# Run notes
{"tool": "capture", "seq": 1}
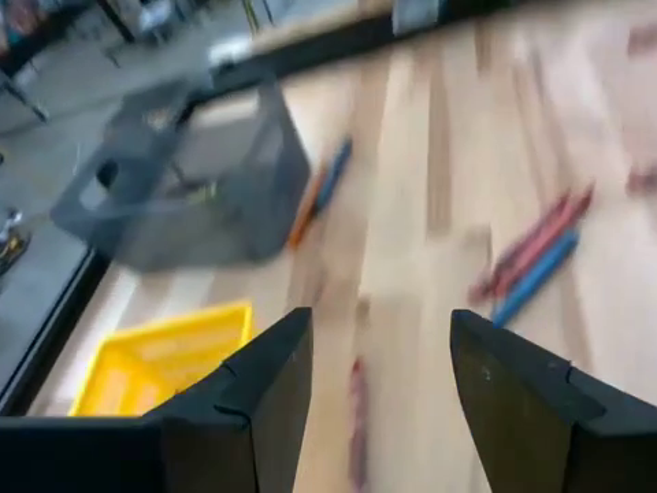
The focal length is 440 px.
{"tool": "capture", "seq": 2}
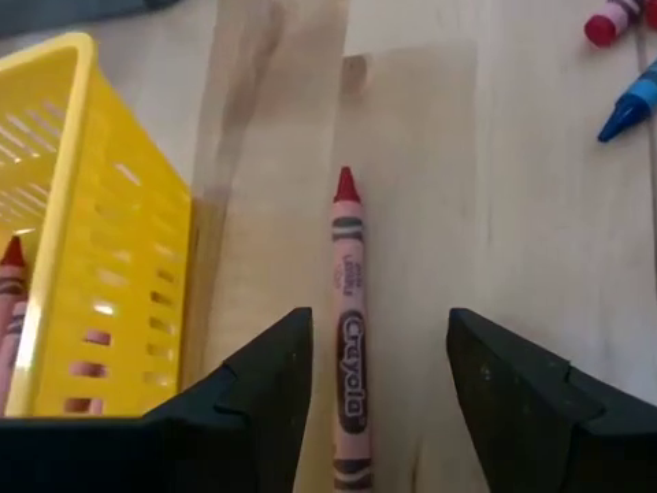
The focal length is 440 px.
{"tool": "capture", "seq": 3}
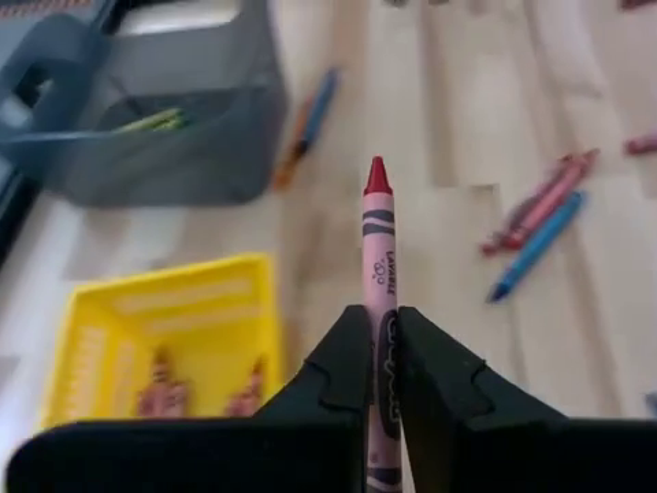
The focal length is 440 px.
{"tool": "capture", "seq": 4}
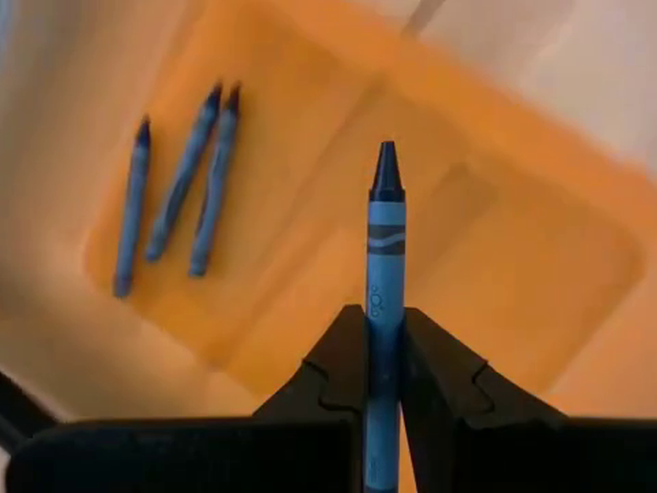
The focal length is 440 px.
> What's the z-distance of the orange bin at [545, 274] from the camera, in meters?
0.19
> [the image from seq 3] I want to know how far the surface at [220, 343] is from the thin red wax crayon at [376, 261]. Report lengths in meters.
0.18
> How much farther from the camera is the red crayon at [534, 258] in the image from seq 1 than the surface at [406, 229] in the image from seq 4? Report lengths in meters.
0.06
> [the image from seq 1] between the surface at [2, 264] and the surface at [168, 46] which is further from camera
surface at [168, 46]
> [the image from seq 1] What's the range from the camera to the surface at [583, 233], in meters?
0.26
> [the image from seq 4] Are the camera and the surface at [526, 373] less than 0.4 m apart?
Yep.
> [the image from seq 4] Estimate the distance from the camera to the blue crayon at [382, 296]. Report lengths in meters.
0.09
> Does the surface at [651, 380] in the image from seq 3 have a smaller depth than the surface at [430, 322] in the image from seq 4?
Nope.
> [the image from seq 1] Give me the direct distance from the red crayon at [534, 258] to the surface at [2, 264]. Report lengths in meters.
2.87
